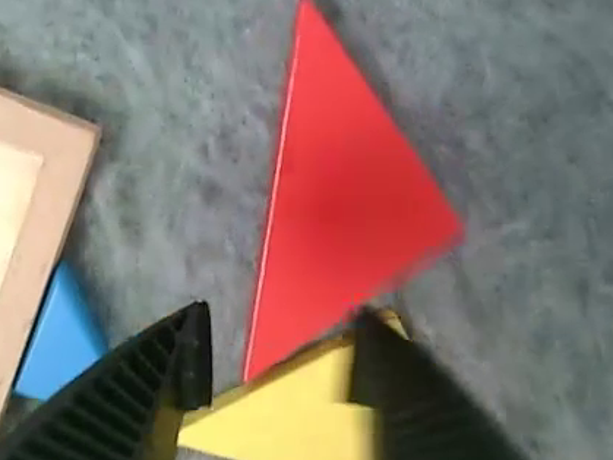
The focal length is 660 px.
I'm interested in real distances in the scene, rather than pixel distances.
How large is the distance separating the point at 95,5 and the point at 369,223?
8.5 centimetres

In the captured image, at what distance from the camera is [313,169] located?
0.536 ft

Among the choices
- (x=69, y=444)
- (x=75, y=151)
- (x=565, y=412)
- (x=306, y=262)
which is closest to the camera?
(x=69, y=444)

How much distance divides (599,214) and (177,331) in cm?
12.0

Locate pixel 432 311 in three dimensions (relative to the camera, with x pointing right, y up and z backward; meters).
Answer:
(0.034, -0.022, -0.180)

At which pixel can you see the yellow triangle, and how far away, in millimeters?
(286, 421), 178 millimeters

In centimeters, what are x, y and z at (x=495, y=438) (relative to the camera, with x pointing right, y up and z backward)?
(2.6, -2.9, -9.6)

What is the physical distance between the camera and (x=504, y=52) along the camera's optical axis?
167 millimetres

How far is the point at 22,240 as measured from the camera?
0.15 meters

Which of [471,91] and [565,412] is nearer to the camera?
[471,91]

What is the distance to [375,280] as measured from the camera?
0.567 feet

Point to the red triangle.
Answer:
(344, 195)

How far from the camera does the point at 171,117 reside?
6.29 inches

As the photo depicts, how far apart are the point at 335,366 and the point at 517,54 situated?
0.300 ft

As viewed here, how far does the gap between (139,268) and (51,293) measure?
0.073 ft

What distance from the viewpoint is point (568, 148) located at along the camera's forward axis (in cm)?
17.5

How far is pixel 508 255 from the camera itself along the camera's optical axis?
0.587 ft

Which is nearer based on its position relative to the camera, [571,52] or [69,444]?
[69,444]

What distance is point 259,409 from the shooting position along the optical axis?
176 mm
